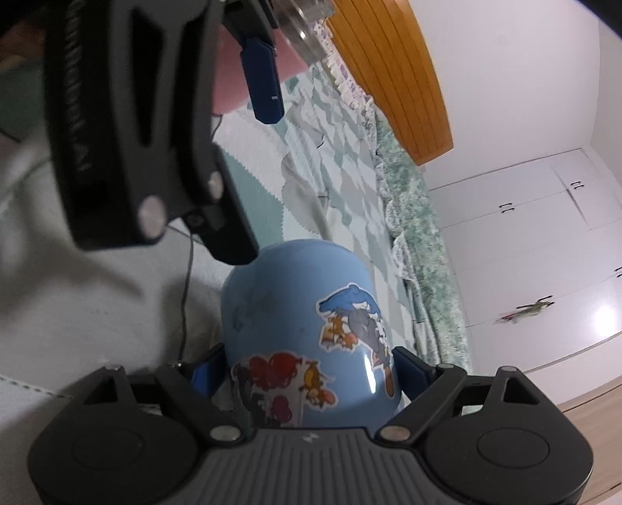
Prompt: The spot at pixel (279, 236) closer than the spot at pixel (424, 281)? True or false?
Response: true

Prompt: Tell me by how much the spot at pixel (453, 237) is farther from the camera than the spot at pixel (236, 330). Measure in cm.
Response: 200.2

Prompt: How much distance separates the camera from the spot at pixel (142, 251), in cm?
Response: 12.8

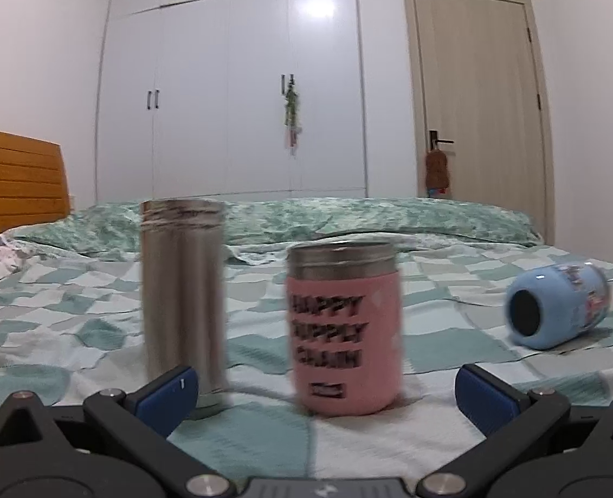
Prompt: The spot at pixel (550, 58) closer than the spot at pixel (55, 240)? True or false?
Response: false

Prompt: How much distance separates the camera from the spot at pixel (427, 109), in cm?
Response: 225.0

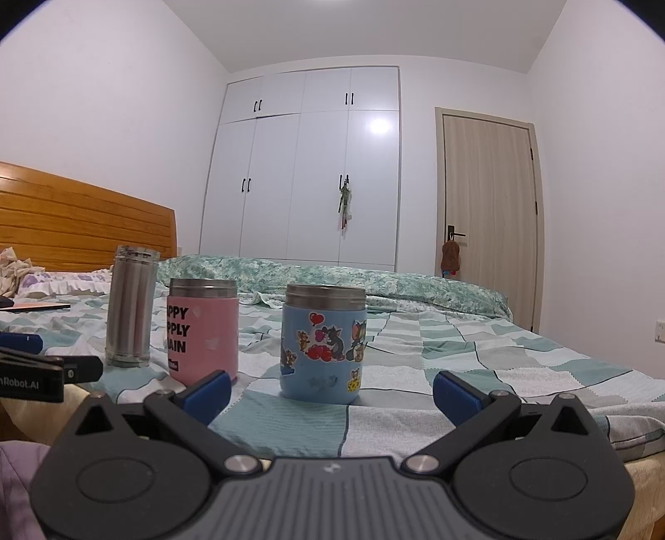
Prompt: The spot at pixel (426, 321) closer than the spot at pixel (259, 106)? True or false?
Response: true

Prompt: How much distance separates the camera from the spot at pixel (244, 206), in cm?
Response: 250.2

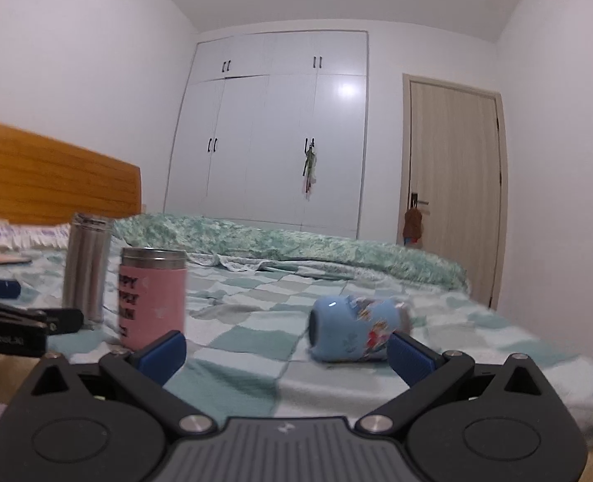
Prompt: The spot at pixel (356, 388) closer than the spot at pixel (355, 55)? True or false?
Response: true

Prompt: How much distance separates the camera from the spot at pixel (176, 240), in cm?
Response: 130.0

